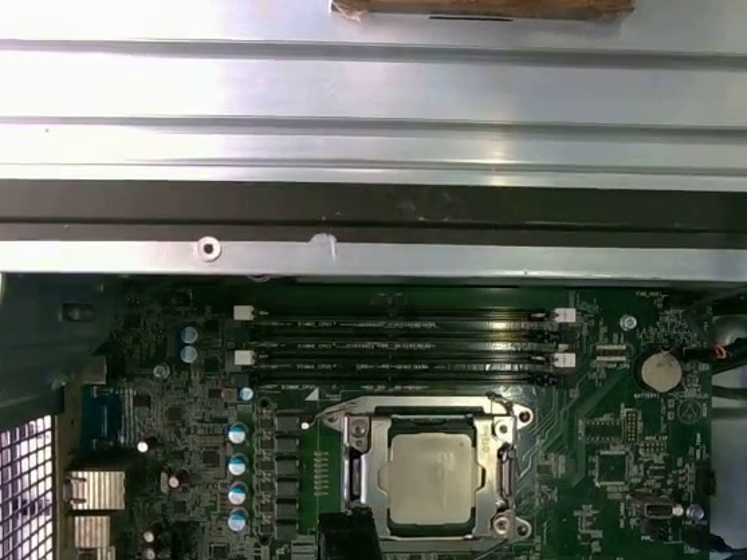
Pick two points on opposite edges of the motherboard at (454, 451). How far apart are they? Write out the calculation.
True size ≈ 30.2 cm
Endpoints: (83, 428), (709, 468)
Size in pixels = √((709 − 83)² + (468 − 428)²) = 627 px
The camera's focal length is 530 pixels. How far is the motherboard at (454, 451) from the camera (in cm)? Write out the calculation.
Distance = focal length × true size ÷ size in pixels = 530 × 30.2 ÷ 627 = 25.5 cm
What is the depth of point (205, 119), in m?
0.276
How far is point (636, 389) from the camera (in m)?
0.261
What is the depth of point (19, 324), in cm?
14.0
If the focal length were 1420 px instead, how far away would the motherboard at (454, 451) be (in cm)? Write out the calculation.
Distance = focal length × true size ÷ size in pixels = 1420 × 30.2 ÷ 627 = 68.4 cm
